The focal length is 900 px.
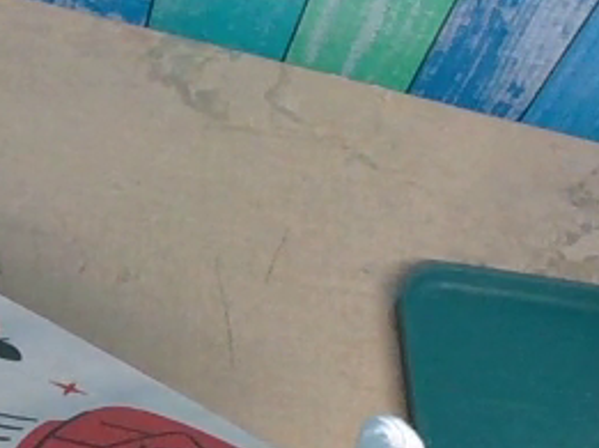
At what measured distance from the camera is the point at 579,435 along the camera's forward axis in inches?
18.82

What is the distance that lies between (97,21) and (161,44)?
41 millimetres

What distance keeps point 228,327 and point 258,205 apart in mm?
85

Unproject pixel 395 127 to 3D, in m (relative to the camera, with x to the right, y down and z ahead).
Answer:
(0.065, -0.064, 0.595)

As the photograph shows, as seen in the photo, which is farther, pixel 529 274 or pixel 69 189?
pixel 529 274

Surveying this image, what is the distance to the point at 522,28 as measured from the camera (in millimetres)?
612

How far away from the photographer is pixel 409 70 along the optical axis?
636mm

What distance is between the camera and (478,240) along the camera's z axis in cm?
55.5

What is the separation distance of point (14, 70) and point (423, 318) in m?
0.269

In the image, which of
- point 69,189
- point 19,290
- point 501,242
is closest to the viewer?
point 19,290

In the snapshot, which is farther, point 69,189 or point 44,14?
point 44,14

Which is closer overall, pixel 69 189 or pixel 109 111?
pixel 69 189

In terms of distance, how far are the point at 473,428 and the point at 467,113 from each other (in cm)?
25.1

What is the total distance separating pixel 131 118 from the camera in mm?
525

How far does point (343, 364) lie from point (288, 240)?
0.080 meters

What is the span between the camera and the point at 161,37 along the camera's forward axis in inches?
22.66

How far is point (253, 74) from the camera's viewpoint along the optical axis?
0.582 meters

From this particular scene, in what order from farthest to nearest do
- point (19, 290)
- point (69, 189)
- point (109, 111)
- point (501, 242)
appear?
point (501, 242)
point (109, 111)
point (69, 189)
point (19, 290)

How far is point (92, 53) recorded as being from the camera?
1.797 ft

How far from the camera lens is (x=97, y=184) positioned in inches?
19.23

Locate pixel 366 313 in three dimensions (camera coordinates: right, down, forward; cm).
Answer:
(3.7, 4.9, 49.1)

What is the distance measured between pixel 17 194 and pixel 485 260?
27.1 centimetres

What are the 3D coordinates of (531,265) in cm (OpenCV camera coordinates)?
(14.7, 2.6, 55.7)
